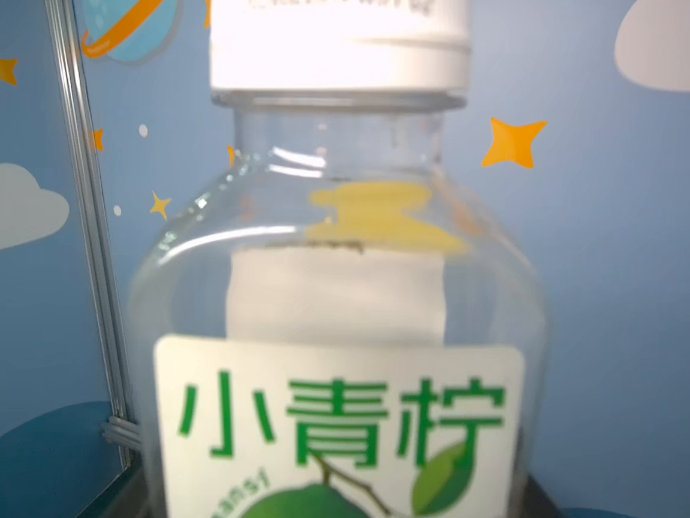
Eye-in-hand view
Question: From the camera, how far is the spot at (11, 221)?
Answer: Roughly 25.3 in

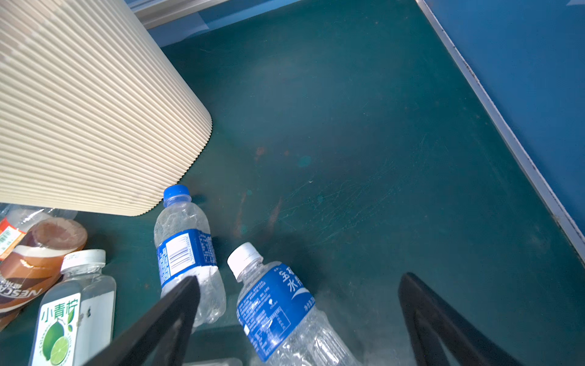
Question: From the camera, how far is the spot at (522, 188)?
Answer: Roughly 8.7 in

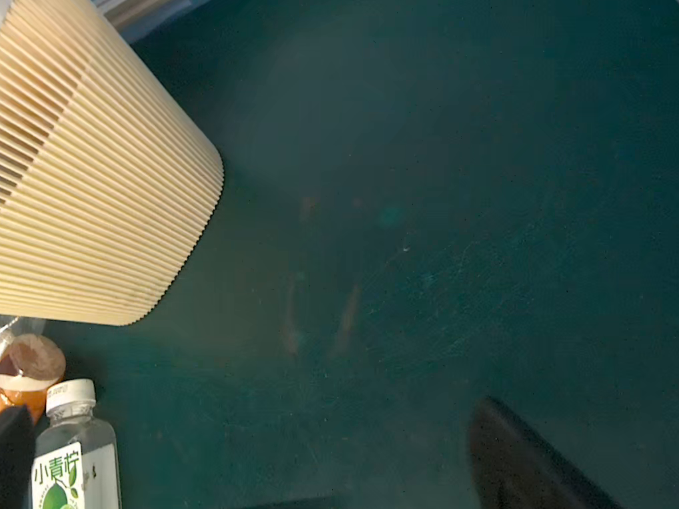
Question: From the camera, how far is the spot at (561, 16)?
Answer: Roughly 14.8 in

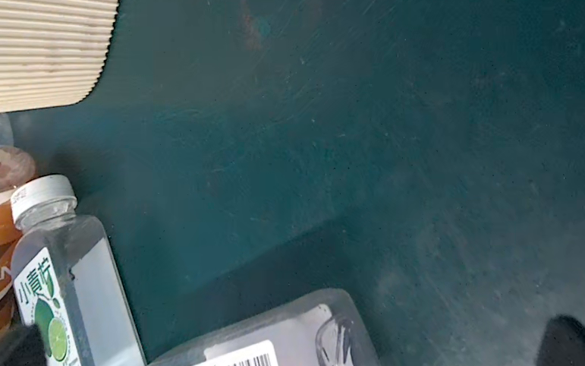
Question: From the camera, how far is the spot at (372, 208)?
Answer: Roughly 9.2 in

